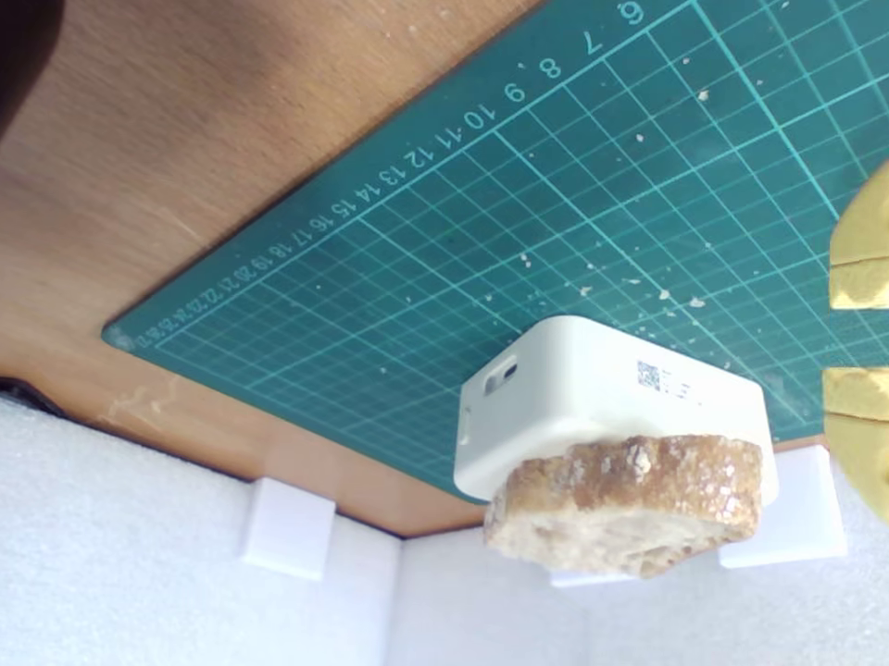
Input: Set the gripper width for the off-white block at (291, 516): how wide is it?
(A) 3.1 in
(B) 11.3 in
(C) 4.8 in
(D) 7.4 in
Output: A
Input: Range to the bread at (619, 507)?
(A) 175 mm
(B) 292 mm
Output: B
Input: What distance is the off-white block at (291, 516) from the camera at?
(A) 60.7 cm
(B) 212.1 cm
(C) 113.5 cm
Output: A
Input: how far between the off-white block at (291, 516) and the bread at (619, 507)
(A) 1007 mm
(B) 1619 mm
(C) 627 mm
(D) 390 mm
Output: D
